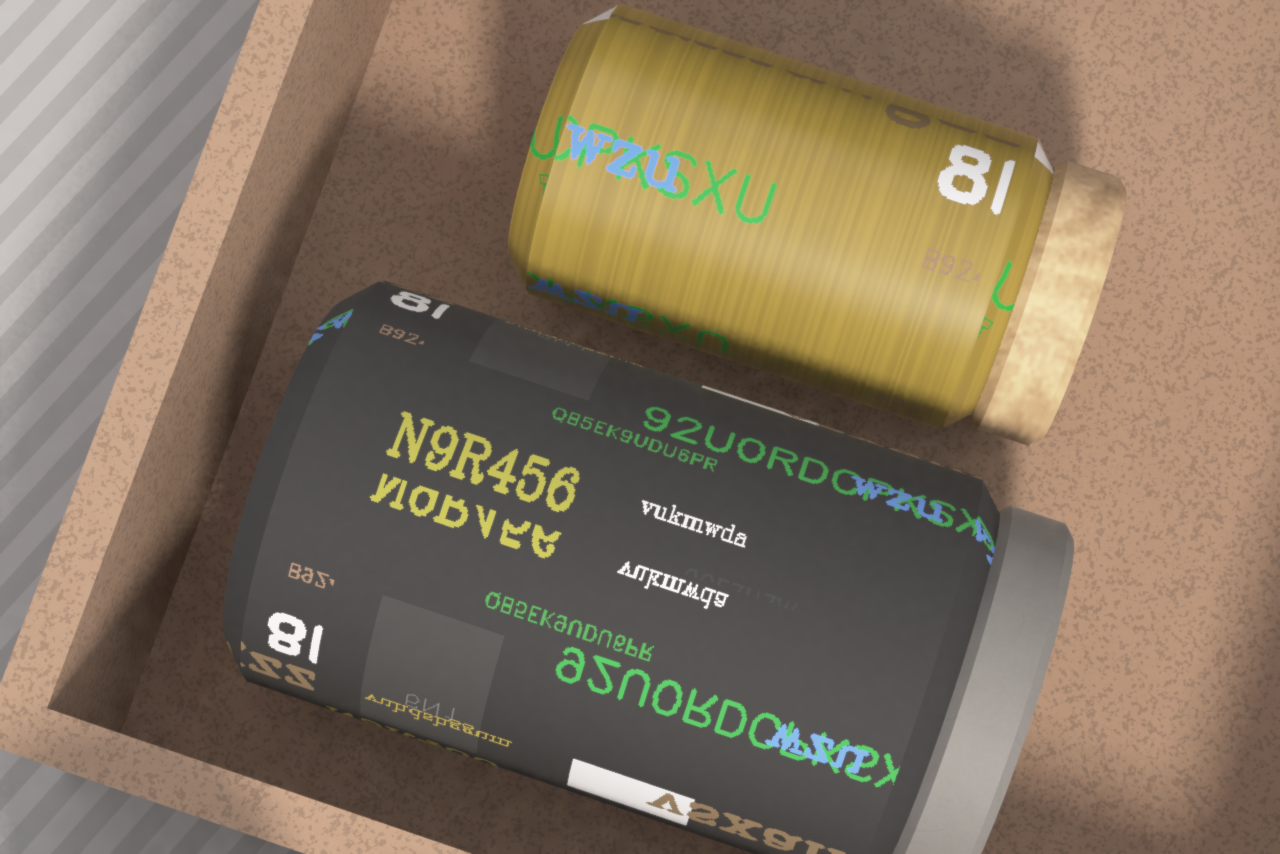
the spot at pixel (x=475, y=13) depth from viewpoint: 61.4 centimeters
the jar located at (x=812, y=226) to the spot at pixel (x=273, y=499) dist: 11.7 centimeters
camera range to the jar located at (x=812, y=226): 54.2 centimeters
